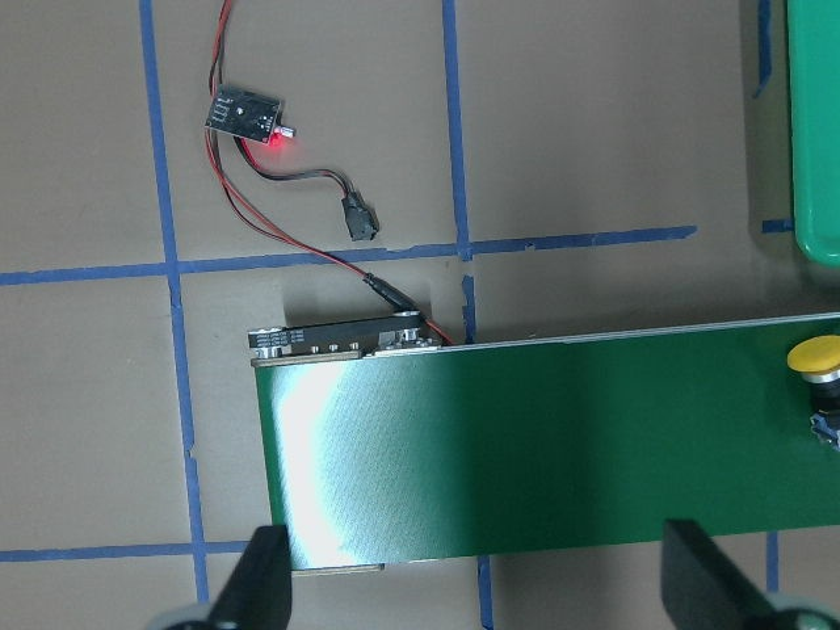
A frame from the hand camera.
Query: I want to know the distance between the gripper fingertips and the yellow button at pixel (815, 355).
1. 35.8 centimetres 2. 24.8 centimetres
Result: 1
